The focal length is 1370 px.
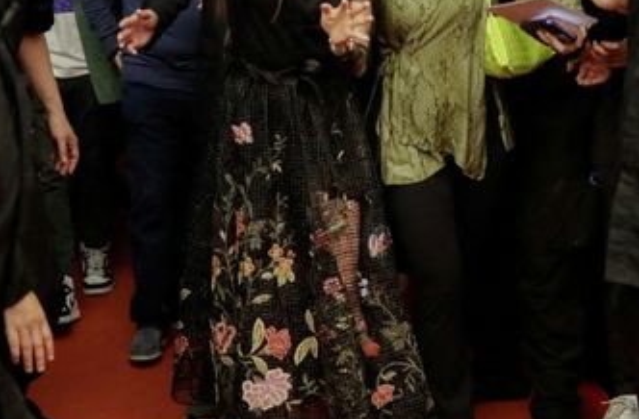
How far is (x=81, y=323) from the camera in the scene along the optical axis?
4949 mm

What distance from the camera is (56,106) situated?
3.99m

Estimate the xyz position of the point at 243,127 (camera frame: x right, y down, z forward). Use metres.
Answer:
(-0.19, -0.21, 3.49)

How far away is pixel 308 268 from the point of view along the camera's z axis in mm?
3479

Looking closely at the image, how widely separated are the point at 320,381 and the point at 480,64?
92cm

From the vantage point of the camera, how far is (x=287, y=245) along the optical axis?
11.4ft

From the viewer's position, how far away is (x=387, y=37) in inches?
141

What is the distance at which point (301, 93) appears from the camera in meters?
3.47

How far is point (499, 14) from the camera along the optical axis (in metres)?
3.24

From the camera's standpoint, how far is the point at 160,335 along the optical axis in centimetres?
464

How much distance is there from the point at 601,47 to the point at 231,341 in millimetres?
1177

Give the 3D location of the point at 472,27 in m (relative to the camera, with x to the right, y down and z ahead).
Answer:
(0.40, -0.47, 3.57)

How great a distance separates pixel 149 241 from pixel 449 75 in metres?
1.48

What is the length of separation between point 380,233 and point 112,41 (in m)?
1.61

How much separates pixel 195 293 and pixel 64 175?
30.5 inches

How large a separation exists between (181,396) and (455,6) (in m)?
1.47

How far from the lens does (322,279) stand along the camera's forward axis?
3.46m

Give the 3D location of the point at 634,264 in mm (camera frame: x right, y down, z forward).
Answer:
(597, 103, 2656)
